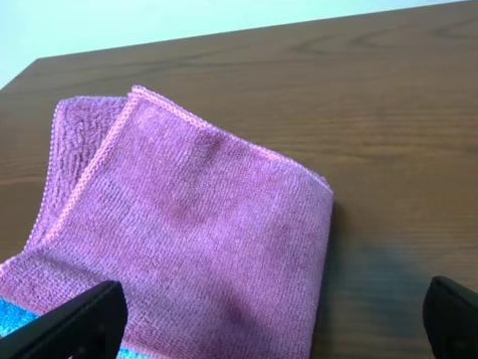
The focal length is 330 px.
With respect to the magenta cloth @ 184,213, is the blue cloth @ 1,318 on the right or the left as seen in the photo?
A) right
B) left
B) left
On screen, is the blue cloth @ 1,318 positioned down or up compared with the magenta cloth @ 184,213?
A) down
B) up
A) down
